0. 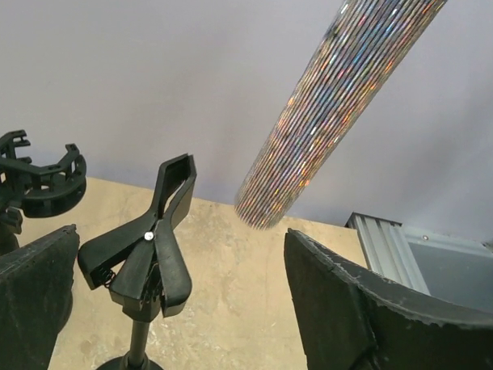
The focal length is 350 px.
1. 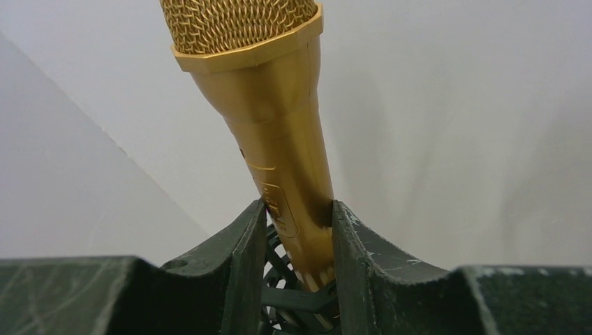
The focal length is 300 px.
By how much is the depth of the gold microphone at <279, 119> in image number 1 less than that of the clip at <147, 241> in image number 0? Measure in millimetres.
58 mm
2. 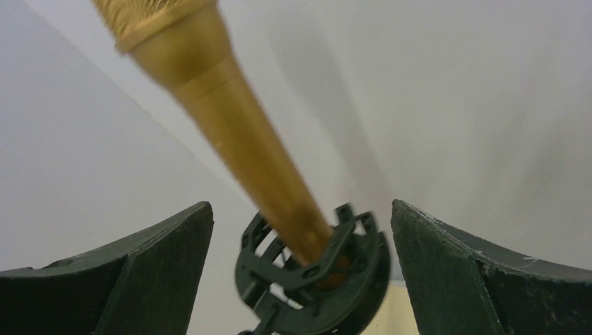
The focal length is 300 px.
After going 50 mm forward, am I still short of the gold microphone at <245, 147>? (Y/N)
N
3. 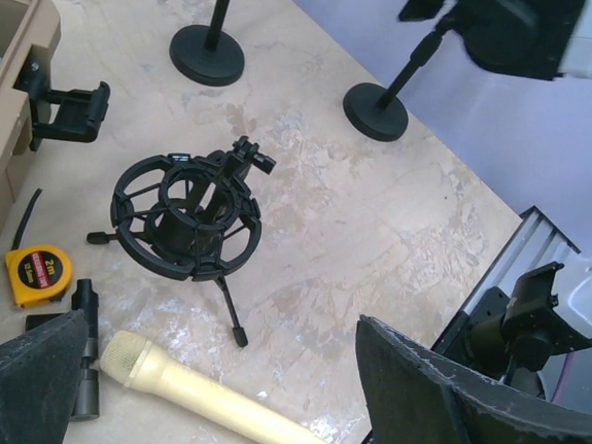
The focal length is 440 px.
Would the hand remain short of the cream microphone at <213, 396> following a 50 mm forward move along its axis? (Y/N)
Y
